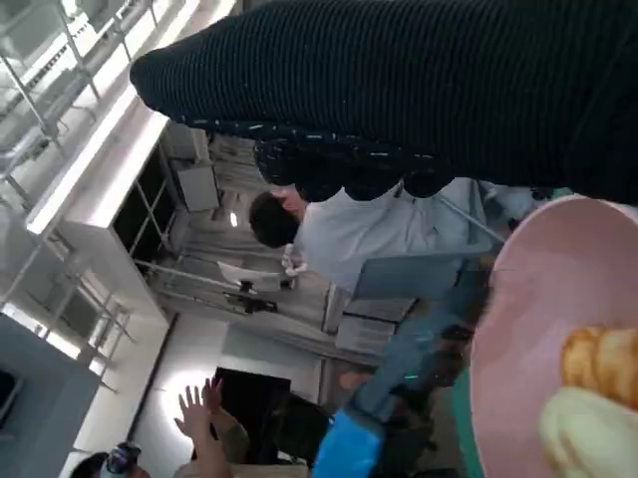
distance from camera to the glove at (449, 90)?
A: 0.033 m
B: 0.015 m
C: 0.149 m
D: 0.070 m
D
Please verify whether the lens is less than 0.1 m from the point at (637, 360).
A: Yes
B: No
B
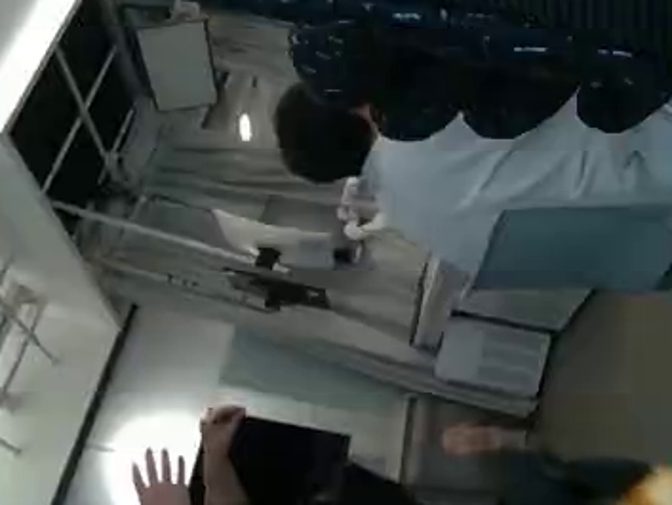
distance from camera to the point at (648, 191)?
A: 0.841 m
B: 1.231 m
B
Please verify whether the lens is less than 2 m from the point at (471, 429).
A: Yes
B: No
B
